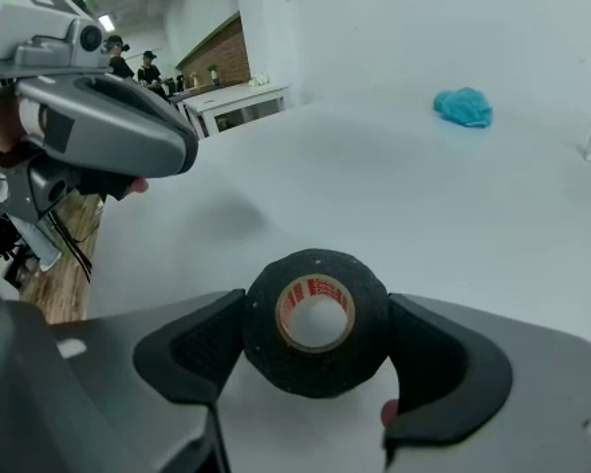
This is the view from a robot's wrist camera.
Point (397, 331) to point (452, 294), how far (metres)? 0.074 metres
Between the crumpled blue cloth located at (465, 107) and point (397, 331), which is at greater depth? the crumpled blue cloth located at (465, 107)
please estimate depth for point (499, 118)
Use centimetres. 34.7 centimetres
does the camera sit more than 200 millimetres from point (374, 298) no
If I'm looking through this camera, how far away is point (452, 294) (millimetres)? 130 millimetres
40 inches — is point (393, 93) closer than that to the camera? yes
